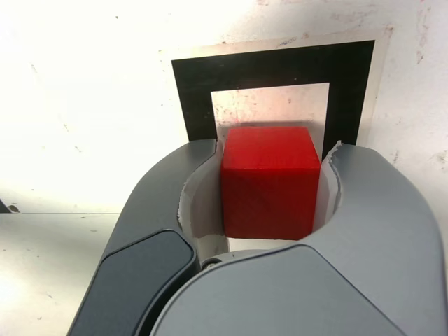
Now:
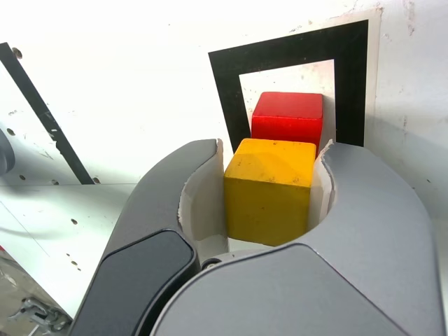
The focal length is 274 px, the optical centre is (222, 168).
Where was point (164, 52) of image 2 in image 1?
[110, 55]
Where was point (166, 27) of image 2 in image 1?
[112, 21]
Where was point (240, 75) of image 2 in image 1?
[212, 93]
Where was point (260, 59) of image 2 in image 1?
[239, 74]
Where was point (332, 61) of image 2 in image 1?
[327, 85]
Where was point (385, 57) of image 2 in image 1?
[387, 86]
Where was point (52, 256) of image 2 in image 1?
out of view
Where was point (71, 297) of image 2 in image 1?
out of view
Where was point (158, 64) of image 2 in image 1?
[100, 69]
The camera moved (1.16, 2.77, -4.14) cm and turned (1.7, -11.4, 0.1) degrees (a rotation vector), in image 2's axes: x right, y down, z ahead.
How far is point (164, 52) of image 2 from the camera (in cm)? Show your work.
In image 1: (110, 55)
Lens distortion: small
Corrected for the turn = (110, 55) rotated by (-1.7, 11.4, -0.1) degrees = (170, 71)
Shift in y = 71 - 52 = 19 px
Pixels from centre = 71 - 168 = -97 px
Depth = (focal length * move down - pixels from centre * move ahead) / shift = (274 * 2.77 - (-97) * (-4.14)) / 19 = (758.98 - 401.58) / 19 = 357.4 / 19 = 18.8 cm
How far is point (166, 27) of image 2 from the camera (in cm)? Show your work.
In image 1: (112, 21)
Lens distortion: small
Corrected for the turn = (112, 21) rotated by (-1.7, 11.4, -0.1) degrees = (172, 39)
Shift in y = 39 - 27 = 12 px
Pixels from centre = 39 - 168 = -129 px
Depth = (focal length * move down - pixels from centre * move ahead) / shift = (274 * 2.77 - (-129) * (-4.14)) / 12 = (758.98 - 534.06) / 12 = 224.92 / 12 = 18.7 cm
